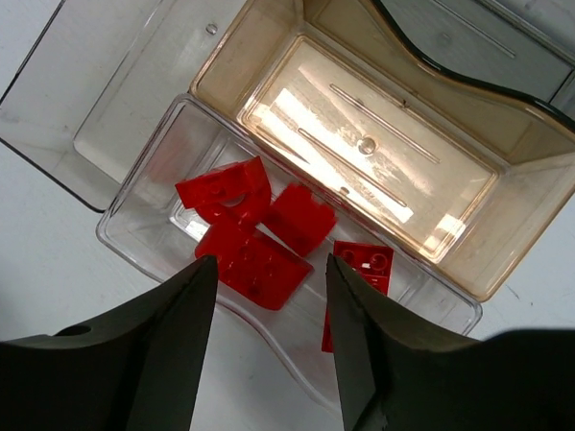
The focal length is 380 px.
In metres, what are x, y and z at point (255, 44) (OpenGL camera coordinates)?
(-0.016, 0.088, -0.194)

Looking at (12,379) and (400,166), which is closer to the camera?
(12,379)

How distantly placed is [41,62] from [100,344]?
0.251m

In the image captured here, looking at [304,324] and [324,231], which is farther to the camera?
[304,324]

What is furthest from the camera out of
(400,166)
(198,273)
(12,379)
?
(400,166)

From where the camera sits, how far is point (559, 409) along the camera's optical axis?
30 millimetres

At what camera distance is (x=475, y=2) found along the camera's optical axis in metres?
0.216

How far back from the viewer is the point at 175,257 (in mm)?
236

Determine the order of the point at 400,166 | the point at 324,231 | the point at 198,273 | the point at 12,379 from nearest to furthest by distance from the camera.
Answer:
the point at 12,379
the point at 198,273
the point at 324,231
the point at 400,166

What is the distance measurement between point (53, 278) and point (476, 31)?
11.93 inches

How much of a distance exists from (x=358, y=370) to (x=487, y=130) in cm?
16.4

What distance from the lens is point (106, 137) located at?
239 mm

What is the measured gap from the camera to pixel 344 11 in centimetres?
18.5

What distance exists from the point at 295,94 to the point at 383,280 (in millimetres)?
120

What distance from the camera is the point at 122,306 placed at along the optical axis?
92 millimetres

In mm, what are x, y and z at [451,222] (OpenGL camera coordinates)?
(97, -4, -221)

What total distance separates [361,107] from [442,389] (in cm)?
19.6

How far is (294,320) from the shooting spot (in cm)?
23.1

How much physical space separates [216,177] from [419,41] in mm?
142

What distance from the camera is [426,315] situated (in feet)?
0.738

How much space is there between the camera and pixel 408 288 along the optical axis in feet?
0.738

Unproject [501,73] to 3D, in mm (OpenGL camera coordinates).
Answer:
(123, 82, -215)

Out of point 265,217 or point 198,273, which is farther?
point 265,217
